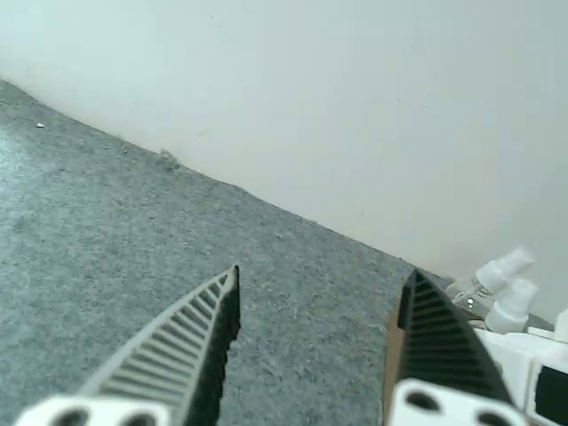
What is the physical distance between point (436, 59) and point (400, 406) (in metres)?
0.42

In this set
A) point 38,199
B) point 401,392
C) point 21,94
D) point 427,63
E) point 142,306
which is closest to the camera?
point 401,392

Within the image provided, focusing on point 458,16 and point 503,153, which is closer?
point 458,16

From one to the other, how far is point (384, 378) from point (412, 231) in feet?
0.73

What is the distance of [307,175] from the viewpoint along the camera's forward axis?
51.3 centimetres

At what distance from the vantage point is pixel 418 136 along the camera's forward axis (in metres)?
0.46

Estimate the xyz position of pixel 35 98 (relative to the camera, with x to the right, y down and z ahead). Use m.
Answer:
(-0.331, -0.156, 0.538)

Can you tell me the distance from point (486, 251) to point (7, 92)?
65.7cm

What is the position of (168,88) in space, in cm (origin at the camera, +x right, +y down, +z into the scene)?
(-14.1, -15.6, 49.3)

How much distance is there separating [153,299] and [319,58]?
305 mm

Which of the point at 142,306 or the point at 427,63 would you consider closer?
the point at 142,306

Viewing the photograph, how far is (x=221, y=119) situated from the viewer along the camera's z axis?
1.638ft

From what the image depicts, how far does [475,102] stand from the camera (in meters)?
0.43

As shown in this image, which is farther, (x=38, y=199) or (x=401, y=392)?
(x=38, y=199)

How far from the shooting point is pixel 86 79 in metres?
0.51

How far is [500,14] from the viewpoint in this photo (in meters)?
0.39

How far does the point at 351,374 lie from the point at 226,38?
37.3 cm

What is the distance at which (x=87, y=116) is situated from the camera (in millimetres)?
533

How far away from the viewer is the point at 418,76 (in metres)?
0.43

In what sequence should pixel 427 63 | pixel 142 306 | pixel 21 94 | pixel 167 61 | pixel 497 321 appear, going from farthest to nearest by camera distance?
pixel 21 94
pixel 167 61
pixel 427 63
pixel 142 306
pixel 497 321

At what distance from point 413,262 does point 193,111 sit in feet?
1.15

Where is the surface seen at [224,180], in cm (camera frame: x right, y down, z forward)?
(-7.9, -4.7, 53.9)

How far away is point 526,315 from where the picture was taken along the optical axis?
10.70 inches
